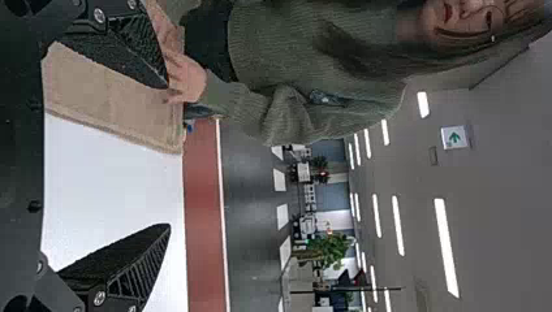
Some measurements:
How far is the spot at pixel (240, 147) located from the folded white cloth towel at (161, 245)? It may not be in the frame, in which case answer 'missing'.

missing

How far do you reckon the spot at pixel (159, 287) is from the spot at pixel (219, 167)?

2.84 m.

How far does the camera sit from the spot at pixel (201, 261)?

2.62 m.

towel visible? (yes/no)

Yes.

